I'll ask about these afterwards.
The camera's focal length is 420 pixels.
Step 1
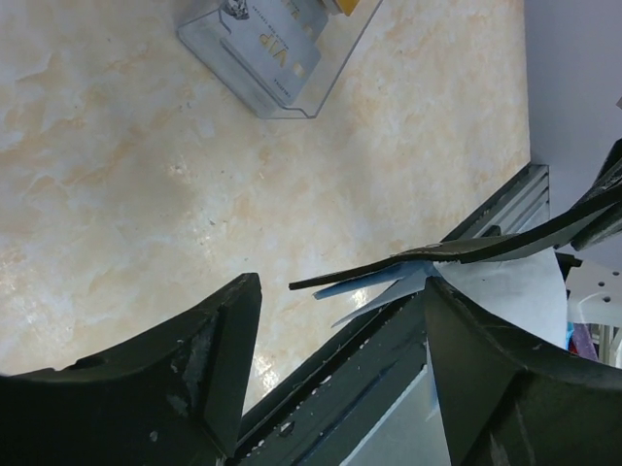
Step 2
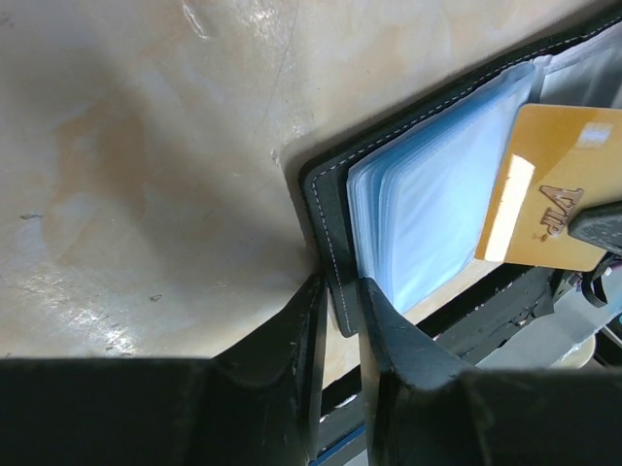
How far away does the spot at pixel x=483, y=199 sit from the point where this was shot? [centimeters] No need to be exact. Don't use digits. fifteen centimetres
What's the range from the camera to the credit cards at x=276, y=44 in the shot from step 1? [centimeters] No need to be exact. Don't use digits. thirty-one centimetres
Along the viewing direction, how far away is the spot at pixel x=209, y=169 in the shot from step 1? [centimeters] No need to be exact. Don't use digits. thirty-two centimetres
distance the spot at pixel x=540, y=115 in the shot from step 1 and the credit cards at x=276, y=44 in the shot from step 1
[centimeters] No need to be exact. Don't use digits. sixty-one centimetres
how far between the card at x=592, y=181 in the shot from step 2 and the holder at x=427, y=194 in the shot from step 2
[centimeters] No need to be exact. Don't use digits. seven centimetres
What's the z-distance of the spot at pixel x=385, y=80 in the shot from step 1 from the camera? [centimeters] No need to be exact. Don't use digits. forty-four centimetres
